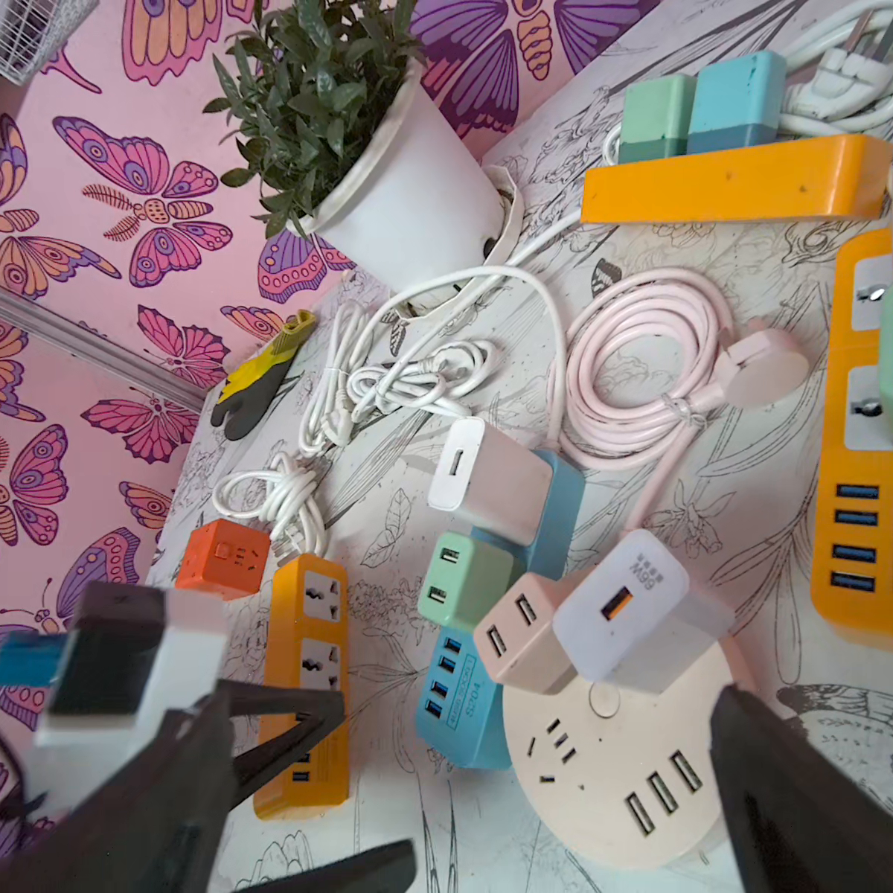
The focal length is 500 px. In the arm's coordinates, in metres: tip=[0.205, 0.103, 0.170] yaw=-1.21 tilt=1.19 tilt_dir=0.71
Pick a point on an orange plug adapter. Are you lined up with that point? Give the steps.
Orange plug adapter: at (308, 789)
Going straight down, the gripper lands at: (747, 768)
Offset right in the picture ≈ -0.248 m
Offset up in the picture ≈ -0.007 m
Picture right, in the arm's axes = (cos(yaw), sin(yaw)) = (cos(-1.21), sin(-1.21)) = (0.353, -0.936)
Picture up, in the arm's axes = (-sin(yaw), cos(yaw)) = (0.936, 0.353)
Move = offset right × picture right + offset up × picture up = -0.248 × (0.353, -0.936) + (-0.007) × (0.936, 0.353) = (-0.094, 0.230) m
Goal = tip + move = (0.205, 0.103) + (-0.094, 0.230) = (0.111, 0.333) m
Length of the move = √((-0.094)² + 0.230²) = 0.248 m
Lined up (within 0.02 m)? 0.248 ≥ 0.02, so no
